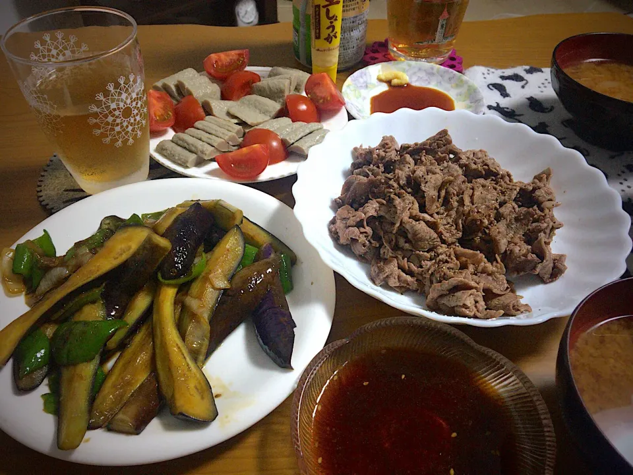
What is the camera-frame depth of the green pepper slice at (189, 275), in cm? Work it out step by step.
Opposite edges: (158, 280), (207, 257)
Real size across the view ≈ 3.3 cm
Size in pixels = √((207 − 158)² + (280 − 257)²) = 54 px
Focal length ≈ 540 px
Distance from the camera = focal length × real size ÷ size in pixels = 540 × 3.3 ÷ 54 = 33.0 cm
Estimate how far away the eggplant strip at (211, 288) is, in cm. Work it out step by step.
Opposite edges: (238, 226), (191, 356)
Real size across the view ≈ 8.2 cm
Size in pixels = √((238 − 191)² + (356 − 226)²) = 138 px
Distance from the camera = focal length × real size ÷ size in pixels = 540 × 8.2 ÷ 138 = 32.1 cm
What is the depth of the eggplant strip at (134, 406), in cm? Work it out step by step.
Opposite edges: (156, 373), (107, 429)
Real size across the view ≈ 3.8 cm
Size in pixels = √((156 − 107)² + (429 − 373)²) = 74 px
Distance from the camera = focal length × real size ÷ size in pixels = 540 × 3.8 ÷ 74 = 27.7 cm
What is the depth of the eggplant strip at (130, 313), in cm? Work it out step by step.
Opposite edges: (154, 281), (108, 350)
Real size across the view ≈ 4.9 cm
Size in pixels = √((154 − 108)² + (350 − 281)²) = 83 px
Distance from the camera = focal length × real size ÷ size in pixels = 540 × 4.9 ÷ 83 = 31.9 cm
